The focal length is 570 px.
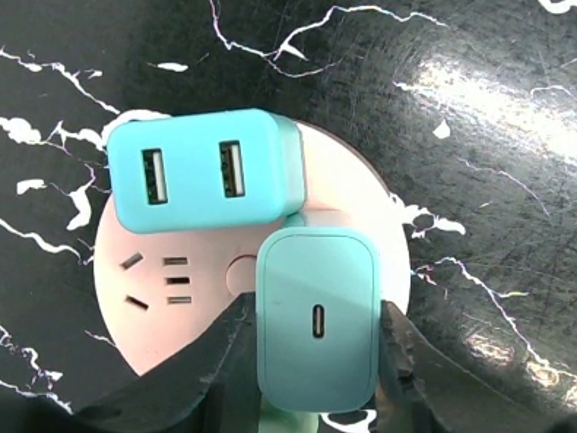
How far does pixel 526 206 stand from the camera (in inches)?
7.55

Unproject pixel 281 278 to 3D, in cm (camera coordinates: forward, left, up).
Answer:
(12.5, 0.1, -1.4)

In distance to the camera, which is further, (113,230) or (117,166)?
(113,230)

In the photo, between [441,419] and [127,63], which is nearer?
[441,419]

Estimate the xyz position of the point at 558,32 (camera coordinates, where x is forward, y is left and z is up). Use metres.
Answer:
(0.183, -0.089, 0.060)

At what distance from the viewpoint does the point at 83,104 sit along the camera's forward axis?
20.9cm

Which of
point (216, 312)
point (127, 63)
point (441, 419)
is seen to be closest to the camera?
point (441, 419)

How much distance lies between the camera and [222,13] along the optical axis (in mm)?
198

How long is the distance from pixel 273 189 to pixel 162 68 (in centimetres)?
9.7

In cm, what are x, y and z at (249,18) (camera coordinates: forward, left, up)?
(19.7, 1.3, 6.7)

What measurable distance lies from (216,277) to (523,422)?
12.0cm

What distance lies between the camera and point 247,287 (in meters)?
0.177

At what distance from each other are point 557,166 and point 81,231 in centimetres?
17.1

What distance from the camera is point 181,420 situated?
7.4cm

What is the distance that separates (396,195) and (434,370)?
4.22 inches

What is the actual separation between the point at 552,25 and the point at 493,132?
0.128ft

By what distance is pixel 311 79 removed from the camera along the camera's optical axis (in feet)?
0.645

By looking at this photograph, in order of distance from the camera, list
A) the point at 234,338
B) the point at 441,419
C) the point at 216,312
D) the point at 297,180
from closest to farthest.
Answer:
the point at 441,419, the point at 234,338, the point at 297,180, the point at 216,312

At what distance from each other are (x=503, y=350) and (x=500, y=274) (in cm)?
2.8

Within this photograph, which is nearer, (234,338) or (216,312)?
(234,338)

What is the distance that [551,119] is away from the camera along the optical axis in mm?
187

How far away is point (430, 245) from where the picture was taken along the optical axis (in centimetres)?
19.8

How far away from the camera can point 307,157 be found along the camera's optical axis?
0.170 metres
